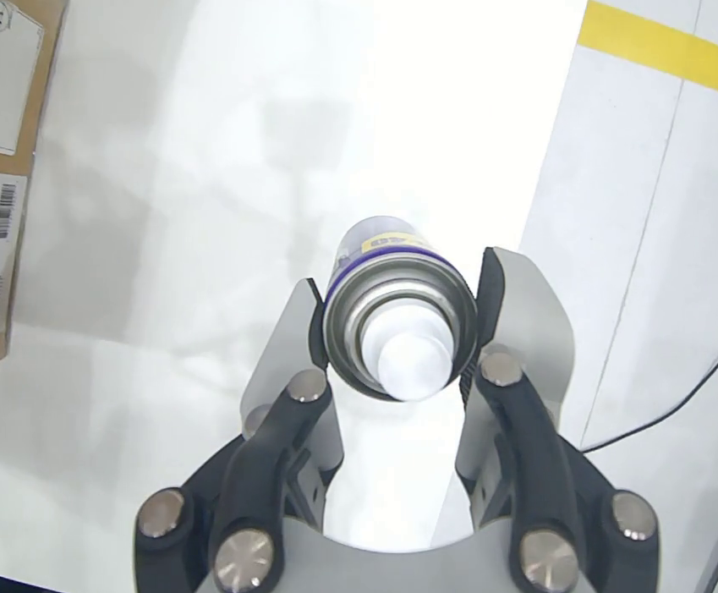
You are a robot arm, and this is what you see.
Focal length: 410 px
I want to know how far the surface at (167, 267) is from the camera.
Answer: 11.1 inches
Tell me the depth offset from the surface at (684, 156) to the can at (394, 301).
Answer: -27.6 inches
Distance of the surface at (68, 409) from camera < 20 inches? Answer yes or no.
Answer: Yes
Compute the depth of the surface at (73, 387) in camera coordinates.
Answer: 11.9 inches
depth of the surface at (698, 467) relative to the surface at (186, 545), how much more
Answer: 32.9 inches
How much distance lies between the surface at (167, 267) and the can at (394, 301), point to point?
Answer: 8.7 inches
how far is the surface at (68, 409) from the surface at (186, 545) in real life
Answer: 11.4 inches
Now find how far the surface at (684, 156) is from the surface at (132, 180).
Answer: 41.5 inches
